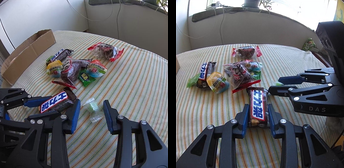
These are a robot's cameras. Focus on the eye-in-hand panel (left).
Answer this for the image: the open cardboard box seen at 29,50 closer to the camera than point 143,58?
no
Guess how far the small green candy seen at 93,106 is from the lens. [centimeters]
The camera is 11.4 centimeters from the small green candy seen at 93,106.
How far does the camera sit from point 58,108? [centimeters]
11.8 centimeters from the camera.
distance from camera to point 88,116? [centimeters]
11.9 centimeters, roughly.
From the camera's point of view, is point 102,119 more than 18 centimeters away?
no
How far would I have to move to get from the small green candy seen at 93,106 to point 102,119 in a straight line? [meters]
The distance is about 0.026 meters.
